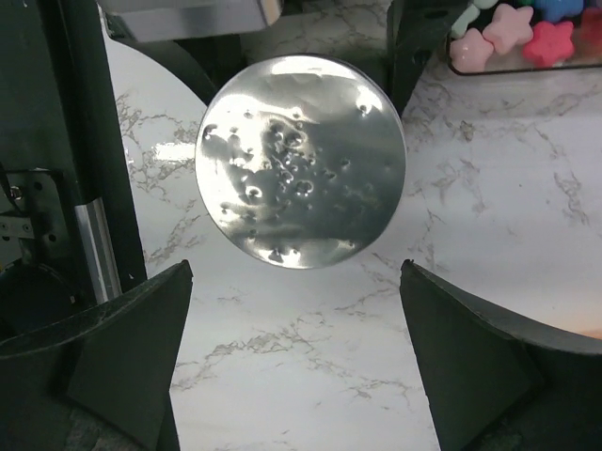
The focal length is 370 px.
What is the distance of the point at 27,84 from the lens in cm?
25.0

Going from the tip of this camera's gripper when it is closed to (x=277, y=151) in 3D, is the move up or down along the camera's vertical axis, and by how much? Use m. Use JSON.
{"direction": "up", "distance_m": 0.049}

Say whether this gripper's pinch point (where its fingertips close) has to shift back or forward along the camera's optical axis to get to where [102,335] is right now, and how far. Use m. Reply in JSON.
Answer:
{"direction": "back", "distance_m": 0.065}

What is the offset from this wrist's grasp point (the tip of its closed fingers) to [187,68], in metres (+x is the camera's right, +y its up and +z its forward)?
(-0.048, 0.091, 0.014)

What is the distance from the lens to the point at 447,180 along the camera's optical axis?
9.28 inches

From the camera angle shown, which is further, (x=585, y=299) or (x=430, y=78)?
(x=585, y=299)

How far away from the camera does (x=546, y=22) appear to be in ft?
0.614

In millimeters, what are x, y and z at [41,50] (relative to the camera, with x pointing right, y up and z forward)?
(-170, 117, 241)

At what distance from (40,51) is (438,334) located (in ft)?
0.955

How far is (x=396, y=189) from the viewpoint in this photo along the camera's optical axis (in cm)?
13.9

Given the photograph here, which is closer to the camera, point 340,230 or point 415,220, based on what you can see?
point 340,230

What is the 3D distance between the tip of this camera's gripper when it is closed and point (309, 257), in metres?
0.010

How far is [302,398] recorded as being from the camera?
0.310 metres

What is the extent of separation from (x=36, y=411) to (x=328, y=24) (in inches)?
8.77

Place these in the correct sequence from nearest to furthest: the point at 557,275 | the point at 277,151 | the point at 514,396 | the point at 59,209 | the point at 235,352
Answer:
the point at 514,396, the point at 277,151, the point at 557,275, the point at 59,209, the point at 235,352

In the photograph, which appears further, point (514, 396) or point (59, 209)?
point (59, 209)

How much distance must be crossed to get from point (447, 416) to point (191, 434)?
12.31 inches

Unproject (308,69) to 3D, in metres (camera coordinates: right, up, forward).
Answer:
(0.003, 0.056, 0.132)

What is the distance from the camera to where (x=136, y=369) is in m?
0.101

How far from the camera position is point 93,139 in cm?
26.9

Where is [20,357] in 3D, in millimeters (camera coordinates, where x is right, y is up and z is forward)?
(-49, -23, 64)

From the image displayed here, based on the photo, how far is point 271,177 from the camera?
0.145 m

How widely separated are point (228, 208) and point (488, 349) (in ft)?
0.348

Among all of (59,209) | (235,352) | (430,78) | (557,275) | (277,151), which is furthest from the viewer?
(235,352)

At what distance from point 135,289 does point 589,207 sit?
26.2cm

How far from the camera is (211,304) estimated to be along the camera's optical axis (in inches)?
11.46

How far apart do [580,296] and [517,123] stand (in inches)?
5.09
